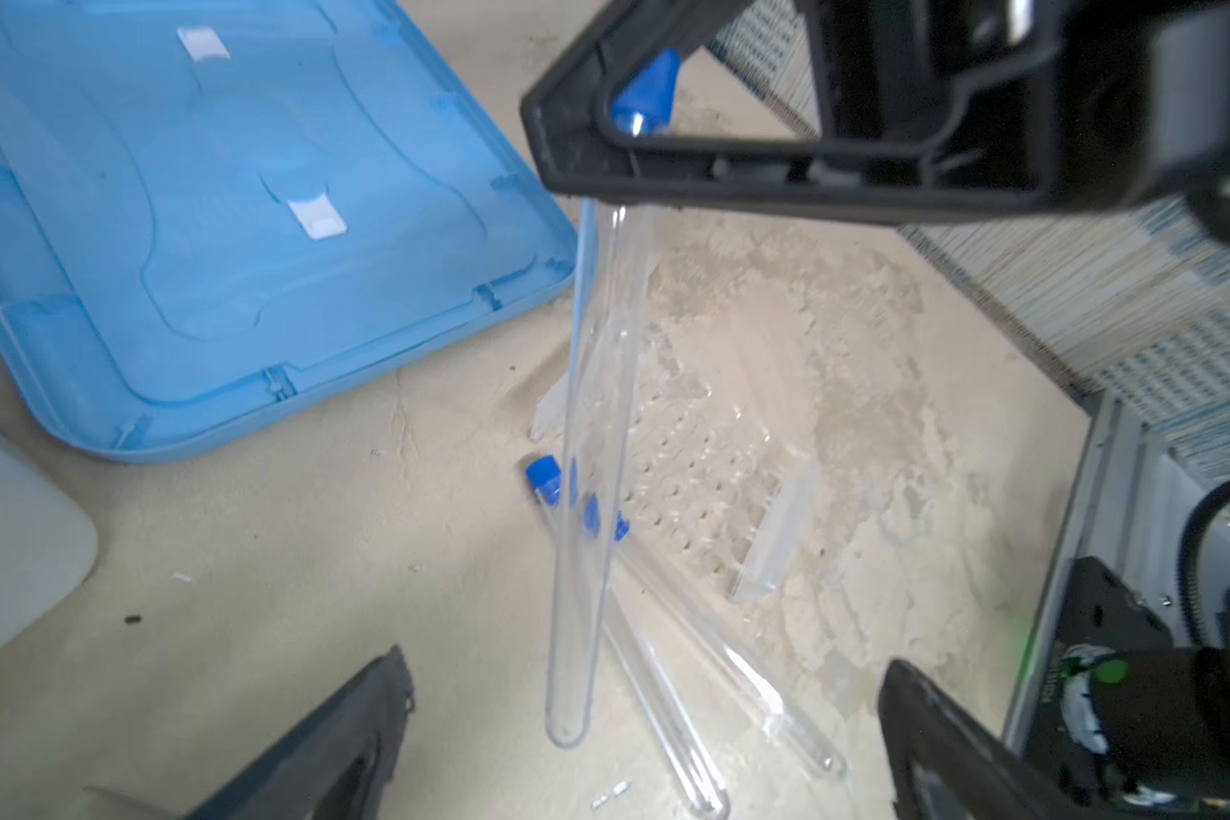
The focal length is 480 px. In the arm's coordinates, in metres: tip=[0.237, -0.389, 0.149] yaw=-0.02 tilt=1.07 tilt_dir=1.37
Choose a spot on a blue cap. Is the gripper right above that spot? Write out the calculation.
Blue cap: pixel (649, 96)
Going straight down, the gripper lands at: (541, 722)
Gap right in the picture ≈ -0.018 m (as if seen from straight overhead; perspective puts the point's pixel right of the landing spot)
Gap up in the picture ≈ 0.083 m
Picture right, in the arm's axes = (cos(yaw), sin(yaw)) = (cos(-0.02), sin(-0.02)) = (1.000, -0.020)
Picture up, in the arm's axes = (-sin(yaw), cos(yaw)) = (0.020, 1.000)
Move = gap right × picture right + gap up × picture up = -0.018 × (1.000, -0.020) + 0.083 × (0.020, 1.000) = (-0.016, 0.083) m
Goal = tip + move = (0.237, -0.389) + (-0.016, 0.083) = (0.221, -0.306) m
Length of the move = √((-0.016)² + 0.083²) = 0.085 m
Lined up (within 0.02 m)? 0.085 ≥ 0.02, so no
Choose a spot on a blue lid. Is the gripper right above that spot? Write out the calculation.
Blue lid: pixel (268, 212)
Going straight down, the gripper lands at: (541, 722)
Gap right in the picture ≈ -0.166 m
Gap up in the picture ≈ 0.211 m
Picture right, in the arm's axes = (cos(yaw), sin(yaw)) = (cos(-0.02), sin(-0.02)) = (1.000, -0.020)
Picture up, in the arm's axes = (-sin(yaw), cos(yaw)) = (0.020, 1.000)
Move = gap right × picture right + gap up × picture up = -0.166 × (1.000, -0.020) + 0.211 × (0.020, 1.000) = (-0.162, 0.214) m
Goal = tip + move = (0.237, -0.389) + (-0.162, 0.214) = (0.075, -0.175) m
Length of the move = √((-0.162)² + 0.214²) = 0.268 m
Lined up (within 0.02 m)? 0.268 ≥ 0.02, so no
